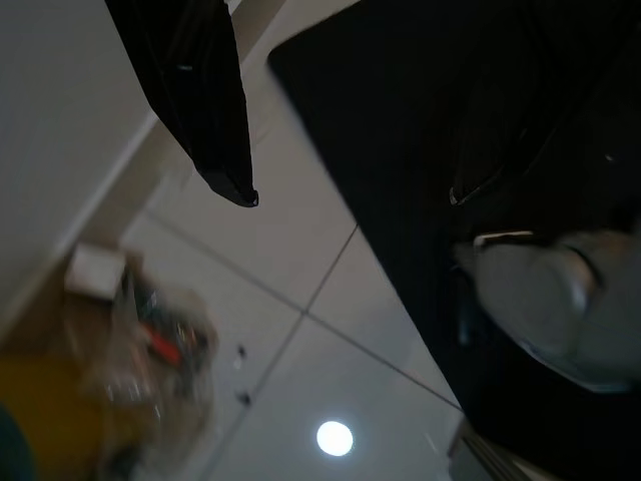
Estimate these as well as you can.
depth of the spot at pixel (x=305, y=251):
66.0 centimeters.
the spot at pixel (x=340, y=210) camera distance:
66.4 centimeters.
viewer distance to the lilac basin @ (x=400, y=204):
Not found.
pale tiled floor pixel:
(x=271, y=332)
